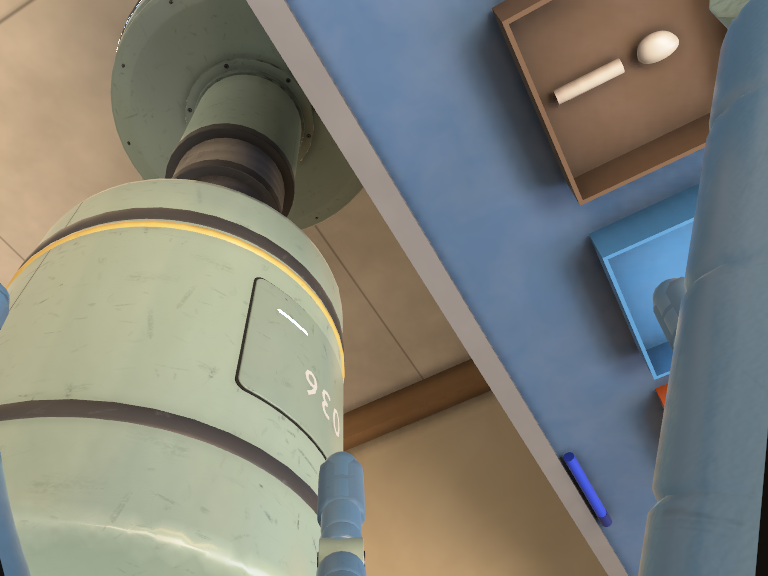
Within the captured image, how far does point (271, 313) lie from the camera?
478 millimetres

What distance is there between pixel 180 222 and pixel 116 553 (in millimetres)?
267

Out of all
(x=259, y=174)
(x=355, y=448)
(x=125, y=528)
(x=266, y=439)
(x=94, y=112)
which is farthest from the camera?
(x=355, y=448)

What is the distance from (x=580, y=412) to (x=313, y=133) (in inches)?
25.06

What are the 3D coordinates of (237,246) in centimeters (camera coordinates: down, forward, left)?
(-3.1, 51.6, 11.1)

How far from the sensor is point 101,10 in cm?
121.2

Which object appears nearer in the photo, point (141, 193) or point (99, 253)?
point (99, 253)

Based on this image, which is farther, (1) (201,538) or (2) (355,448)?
(2) (355,448)

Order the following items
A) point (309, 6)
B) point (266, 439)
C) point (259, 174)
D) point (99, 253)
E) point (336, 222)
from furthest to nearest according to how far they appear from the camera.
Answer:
point (336, 222), point (259, 174), point (99, 253), point (309, 6), point (266, 439)

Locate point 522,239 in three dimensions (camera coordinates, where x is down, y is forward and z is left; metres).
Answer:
(-0.038, 0.528, -0.107)

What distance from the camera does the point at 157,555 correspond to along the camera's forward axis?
1.030 ft

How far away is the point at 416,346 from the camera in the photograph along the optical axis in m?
1.692

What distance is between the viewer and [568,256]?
53.9 centimetres

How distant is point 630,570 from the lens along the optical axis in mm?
795

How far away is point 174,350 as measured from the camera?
1.321ft

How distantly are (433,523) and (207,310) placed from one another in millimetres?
1154

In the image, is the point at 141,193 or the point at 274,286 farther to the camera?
the point at 141,193

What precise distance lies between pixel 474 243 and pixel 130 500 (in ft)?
1.027

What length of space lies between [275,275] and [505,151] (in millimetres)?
194

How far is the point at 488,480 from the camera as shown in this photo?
1.474 m

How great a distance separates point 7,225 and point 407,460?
1.033m

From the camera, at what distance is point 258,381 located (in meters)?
0.419

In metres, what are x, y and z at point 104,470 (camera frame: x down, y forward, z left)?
(0.087, 0.324, 0.133)
